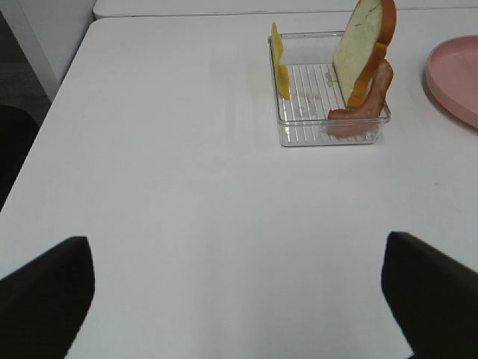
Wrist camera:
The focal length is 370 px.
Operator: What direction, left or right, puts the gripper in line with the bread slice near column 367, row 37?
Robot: That's right.
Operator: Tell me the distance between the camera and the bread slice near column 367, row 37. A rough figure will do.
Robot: Looks like 465 millimetres.
